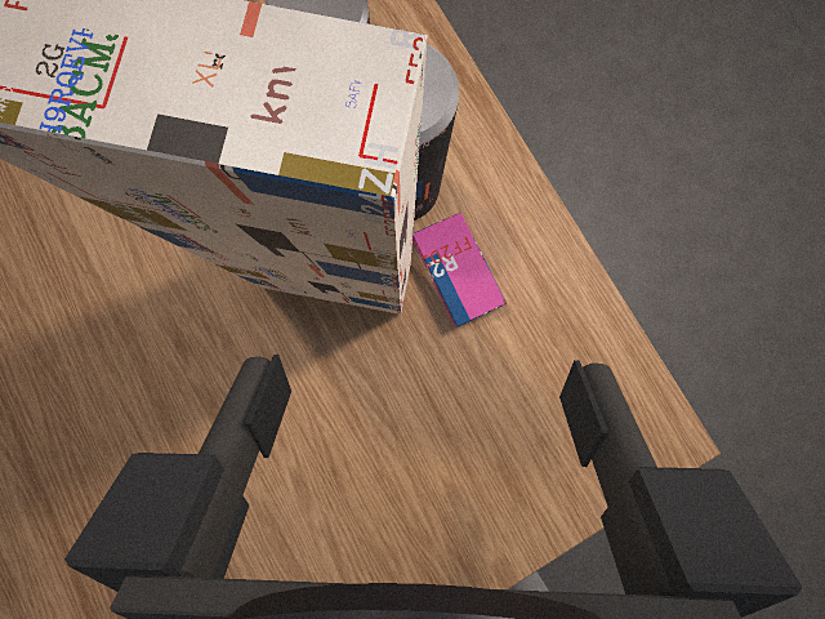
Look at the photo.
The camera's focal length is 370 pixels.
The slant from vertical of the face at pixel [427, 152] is 0 deg.
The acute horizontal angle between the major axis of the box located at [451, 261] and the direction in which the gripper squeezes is 64 deg.
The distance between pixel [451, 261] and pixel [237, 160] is 229 millimetres.
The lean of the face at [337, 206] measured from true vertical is 0 deg.
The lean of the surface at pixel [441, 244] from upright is 90 deg.
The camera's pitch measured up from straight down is 7 deg.
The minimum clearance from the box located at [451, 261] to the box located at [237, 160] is 10 millimetres.
